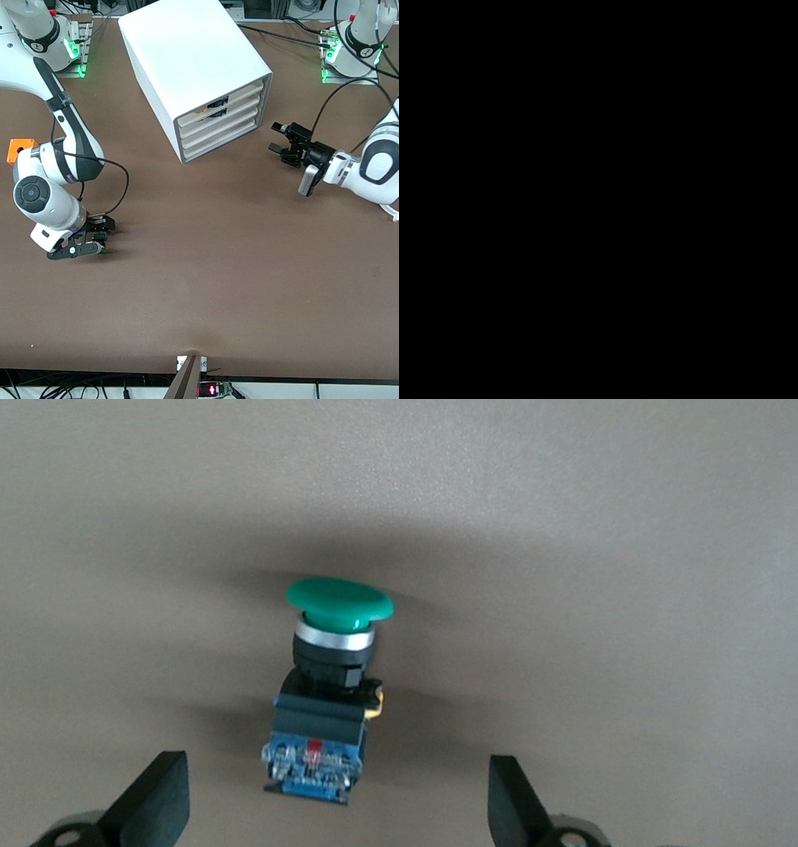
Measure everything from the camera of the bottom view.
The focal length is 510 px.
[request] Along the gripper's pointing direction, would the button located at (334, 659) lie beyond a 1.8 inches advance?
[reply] No.
